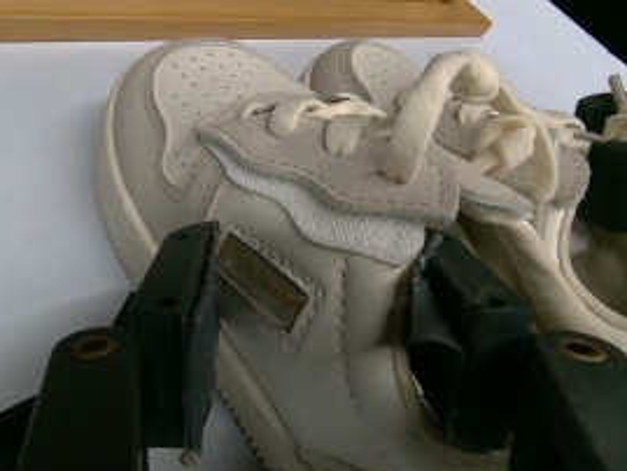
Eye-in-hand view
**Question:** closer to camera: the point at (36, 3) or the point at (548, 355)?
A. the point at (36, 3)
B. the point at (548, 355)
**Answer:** B.

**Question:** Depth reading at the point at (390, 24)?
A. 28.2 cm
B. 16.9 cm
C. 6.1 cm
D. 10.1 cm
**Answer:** A.

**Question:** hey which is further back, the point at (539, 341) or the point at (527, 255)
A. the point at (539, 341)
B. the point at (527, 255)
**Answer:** B.

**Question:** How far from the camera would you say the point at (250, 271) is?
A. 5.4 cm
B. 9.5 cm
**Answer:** B.

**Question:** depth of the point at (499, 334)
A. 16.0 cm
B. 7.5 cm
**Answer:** B.

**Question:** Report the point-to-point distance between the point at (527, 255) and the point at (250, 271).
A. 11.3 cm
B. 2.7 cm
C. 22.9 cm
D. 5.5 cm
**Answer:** D.

